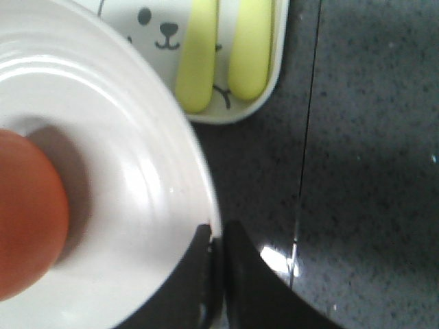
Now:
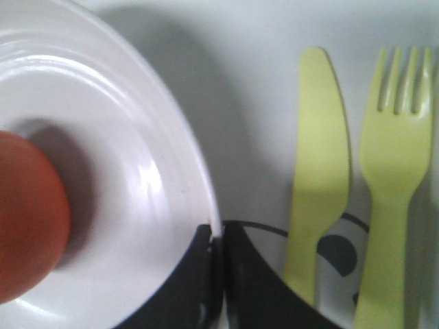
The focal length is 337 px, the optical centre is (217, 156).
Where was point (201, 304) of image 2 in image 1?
on the gripper
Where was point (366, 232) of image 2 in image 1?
out of view
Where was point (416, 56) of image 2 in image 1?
out of view
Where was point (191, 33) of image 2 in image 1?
out of view
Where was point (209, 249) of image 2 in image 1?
on the gripper
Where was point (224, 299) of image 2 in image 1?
on the gripper
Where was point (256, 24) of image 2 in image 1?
out of view
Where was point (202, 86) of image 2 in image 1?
out of view
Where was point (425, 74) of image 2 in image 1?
out of view
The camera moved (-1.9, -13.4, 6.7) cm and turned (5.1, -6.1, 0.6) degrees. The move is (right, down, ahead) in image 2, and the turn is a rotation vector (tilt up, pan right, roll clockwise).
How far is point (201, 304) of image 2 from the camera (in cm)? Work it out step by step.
In image 1: it moves with the camera, so can't triangulate
Estimated depth: about 6.8 cm
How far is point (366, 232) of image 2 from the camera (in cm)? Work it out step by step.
In image 1: out of view, so can't triangulate
Estimated depth: about 13.6 cm
